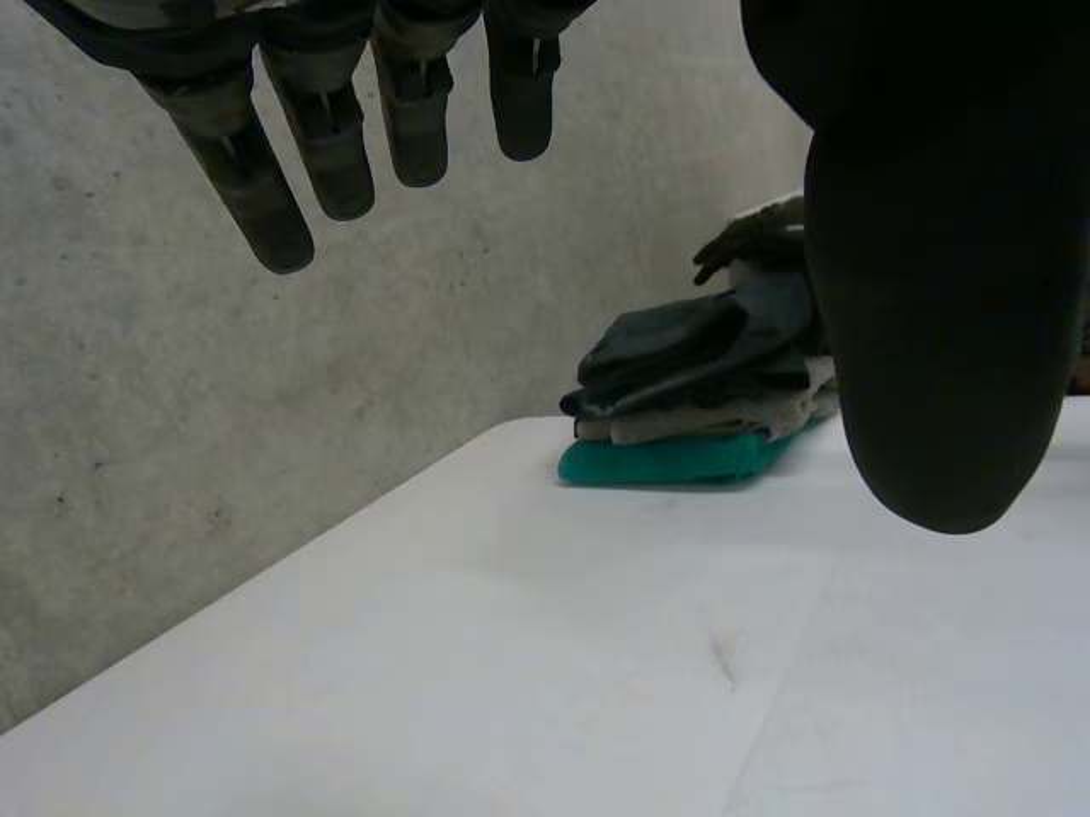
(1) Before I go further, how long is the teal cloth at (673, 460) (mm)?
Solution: 210 millimeters or so.
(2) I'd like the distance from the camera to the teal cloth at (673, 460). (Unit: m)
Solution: Around 0.597 meters.
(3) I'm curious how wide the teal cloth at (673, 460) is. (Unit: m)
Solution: 0.045 meters, roughly.
